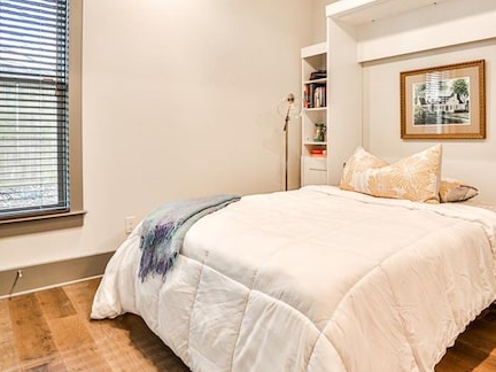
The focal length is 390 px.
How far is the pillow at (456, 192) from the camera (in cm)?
271.2
